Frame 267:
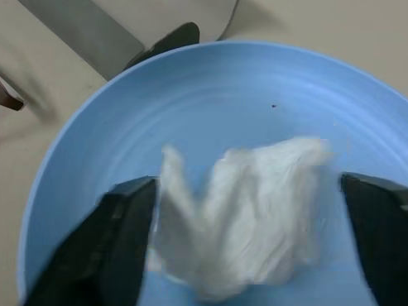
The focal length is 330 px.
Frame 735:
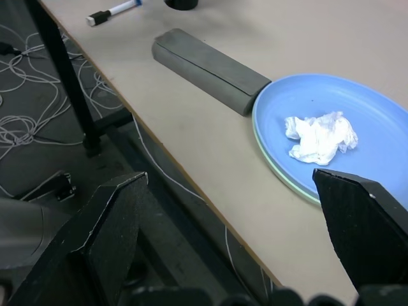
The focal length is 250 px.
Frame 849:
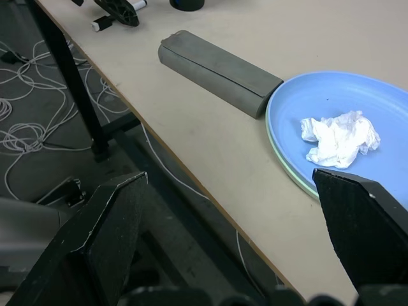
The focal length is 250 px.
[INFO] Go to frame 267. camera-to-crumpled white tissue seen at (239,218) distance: 11.1 cm
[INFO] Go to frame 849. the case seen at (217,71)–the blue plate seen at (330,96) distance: 13.2 cm
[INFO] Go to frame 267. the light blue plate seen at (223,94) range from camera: 16.2 cm
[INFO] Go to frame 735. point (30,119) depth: 105.6 cm
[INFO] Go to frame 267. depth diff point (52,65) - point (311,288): 4.9 cm
